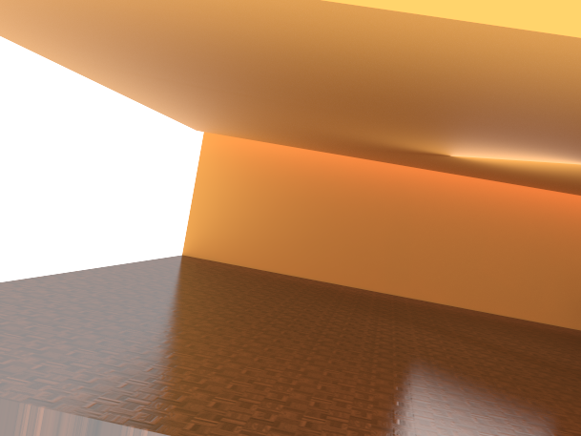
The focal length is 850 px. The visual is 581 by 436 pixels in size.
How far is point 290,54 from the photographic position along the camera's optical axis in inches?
173

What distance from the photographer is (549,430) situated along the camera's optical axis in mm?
4540

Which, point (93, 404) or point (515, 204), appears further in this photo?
point (515, 204)

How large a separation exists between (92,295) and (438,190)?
6.12 m

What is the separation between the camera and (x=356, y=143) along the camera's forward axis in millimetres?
8977

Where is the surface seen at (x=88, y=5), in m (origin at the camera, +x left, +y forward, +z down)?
(0.97, 4.03, -1.02)

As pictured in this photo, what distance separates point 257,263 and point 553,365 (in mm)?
5263

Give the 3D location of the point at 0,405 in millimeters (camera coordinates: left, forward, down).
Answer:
(1132, 3287, 733)

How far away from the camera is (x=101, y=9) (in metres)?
4.06

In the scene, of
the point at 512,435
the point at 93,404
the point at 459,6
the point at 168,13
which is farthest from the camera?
the point at 512,435

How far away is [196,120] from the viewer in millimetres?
9696

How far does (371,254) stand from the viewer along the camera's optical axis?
11.5 meters

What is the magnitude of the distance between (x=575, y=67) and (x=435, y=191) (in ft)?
25.9

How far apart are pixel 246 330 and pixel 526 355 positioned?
2.85 meters

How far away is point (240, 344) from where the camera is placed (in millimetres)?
5461

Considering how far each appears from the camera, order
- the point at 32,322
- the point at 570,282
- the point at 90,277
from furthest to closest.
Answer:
1. the point at 570,282
2. the point at 90,277
3. the point at 32,322

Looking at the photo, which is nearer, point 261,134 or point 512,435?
point 512,435

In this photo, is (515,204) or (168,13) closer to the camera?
(168,13)

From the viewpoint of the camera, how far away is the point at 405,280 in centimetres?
1143

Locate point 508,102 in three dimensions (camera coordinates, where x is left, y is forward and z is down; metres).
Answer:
(-1.20, 4.70, -0.64)

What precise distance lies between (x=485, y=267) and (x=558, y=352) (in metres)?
3.16

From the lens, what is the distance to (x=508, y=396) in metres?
5.35

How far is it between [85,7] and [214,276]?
5788 mm
